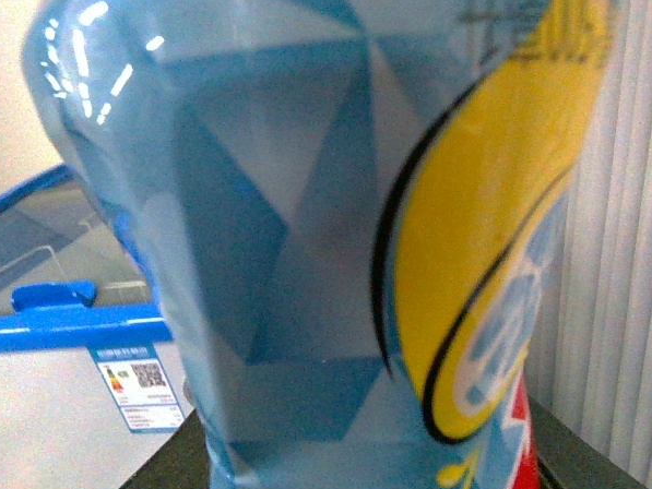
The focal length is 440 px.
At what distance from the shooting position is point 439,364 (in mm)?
60

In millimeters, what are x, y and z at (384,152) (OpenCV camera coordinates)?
(7, -10, 49)

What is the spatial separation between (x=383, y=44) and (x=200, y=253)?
1.25 inches

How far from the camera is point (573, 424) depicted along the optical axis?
25.71 inches

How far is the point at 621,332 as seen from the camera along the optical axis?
0.509m

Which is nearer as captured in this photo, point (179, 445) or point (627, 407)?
point (179, 445)

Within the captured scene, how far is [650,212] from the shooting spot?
0.443 metres

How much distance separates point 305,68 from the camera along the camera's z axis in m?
0.047

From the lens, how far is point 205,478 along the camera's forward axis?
60 mm

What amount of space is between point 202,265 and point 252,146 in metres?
0.016

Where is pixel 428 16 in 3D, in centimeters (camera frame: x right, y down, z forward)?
(1.1, -2.5, 4.7)

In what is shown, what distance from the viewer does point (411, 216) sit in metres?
0.052

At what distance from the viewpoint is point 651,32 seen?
409mm

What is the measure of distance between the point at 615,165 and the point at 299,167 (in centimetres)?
53.5

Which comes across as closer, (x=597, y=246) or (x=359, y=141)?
(x=359, y=141)

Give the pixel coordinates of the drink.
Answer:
(300, 255)

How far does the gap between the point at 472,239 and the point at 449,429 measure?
0.031 meters
